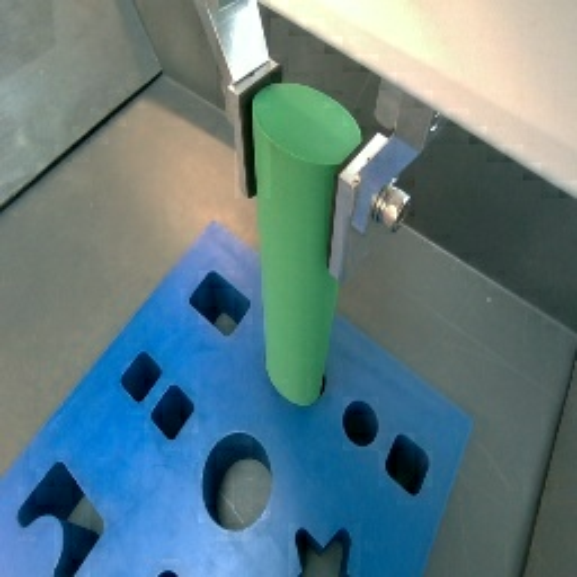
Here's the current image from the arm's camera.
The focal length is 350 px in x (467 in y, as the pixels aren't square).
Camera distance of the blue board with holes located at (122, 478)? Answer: Approx. 219 mm
